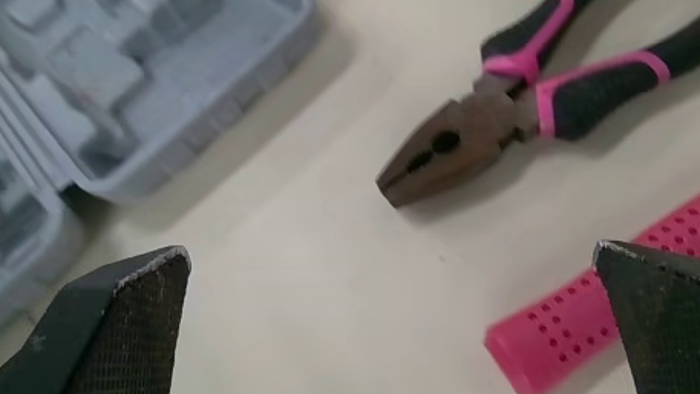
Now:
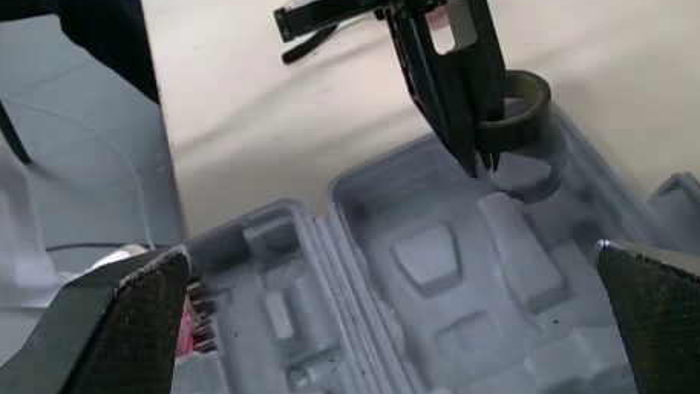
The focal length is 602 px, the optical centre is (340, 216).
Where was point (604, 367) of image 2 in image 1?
[161, 14]
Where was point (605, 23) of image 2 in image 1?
out of view
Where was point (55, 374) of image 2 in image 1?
on the gripper
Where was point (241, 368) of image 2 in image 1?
out of view
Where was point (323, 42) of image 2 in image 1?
out of view
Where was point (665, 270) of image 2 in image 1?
on the gripper
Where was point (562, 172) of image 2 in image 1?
out of view
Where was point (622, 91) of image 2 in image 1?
out of view
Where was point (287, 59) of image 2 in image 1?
out of view
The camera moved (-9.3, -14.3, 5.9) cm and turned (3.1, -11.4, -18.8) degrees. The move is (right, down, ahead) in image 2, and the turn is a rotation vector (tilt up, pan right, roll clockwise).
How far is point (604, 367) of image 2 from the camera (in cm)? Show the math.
Same point in image 1: (161, 14)
Lens distortion: small
Corrected for the turn = (161, 14) rotated by (-3.1, 11.4, 18.8) degrees = (351, 29)
Parallax in y = 29 − 367 = -338 px
Pixels from centre = 29 − 216 = -187 px
Depth = (focal length × move down − pixels from centre × move ahead) / parallax = (602 × (-14.3) − (-187) × 5.9) / (-338) = (-8608.6 − (-1103.3)) / (-338) = -7505.3 / (-338) = 22.2 cm
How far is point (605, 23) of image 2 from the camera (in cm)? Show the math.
Same point in image 1: out of view, so can't triangulate
Depth ≈ 33.0 cm
